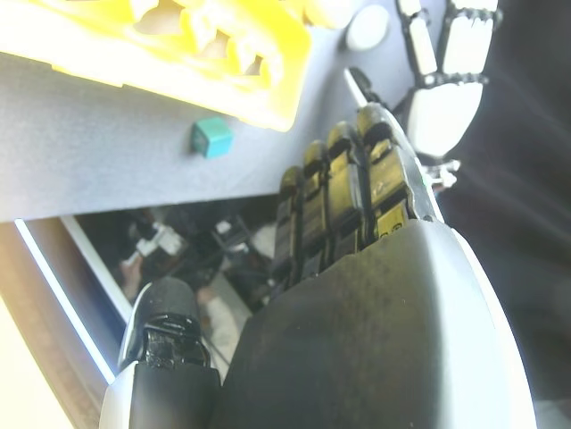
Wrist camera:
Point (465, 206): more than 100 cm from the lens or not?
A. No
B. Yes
A
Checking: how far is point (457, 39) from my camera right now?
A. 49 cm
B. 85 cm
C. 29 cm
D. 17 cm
C
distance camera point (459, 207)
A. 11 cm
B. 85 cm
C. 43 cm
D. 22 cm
B
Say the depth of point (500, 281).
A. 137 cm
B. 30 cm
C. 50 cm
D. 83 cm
D
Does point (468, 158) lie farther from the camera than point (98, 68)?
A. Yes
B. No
A
